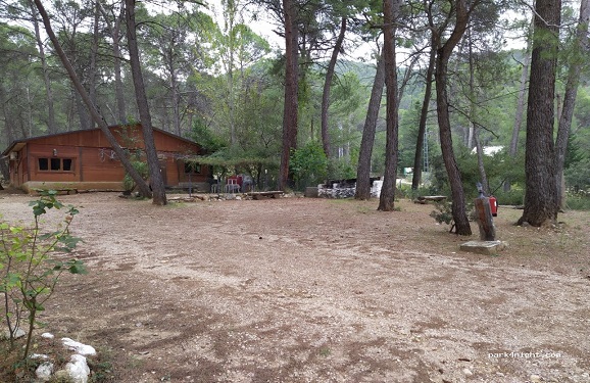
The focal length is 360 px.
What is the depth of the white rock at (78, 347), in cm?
226.0
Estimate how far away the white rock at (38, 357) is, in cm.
201.2
